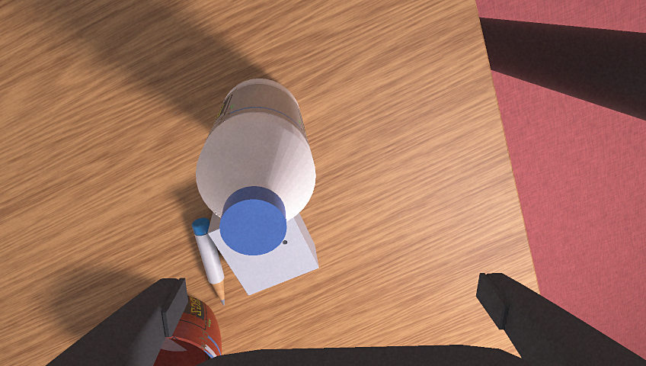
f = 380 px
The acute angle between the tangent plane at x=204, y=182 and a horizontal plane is 59 deg.
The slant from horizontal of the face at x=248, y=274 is 0 deg.
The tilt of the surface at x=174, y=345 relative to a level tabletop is 0 deg.
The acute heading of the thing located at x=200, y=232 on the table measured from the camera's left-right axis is 85 deg.
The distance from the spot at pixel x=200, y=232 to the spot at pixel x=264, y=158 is 188 mm.
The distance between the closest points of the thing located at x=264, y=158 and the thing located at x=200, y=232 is 75 mm.
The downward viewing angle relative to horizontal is 63 deg.
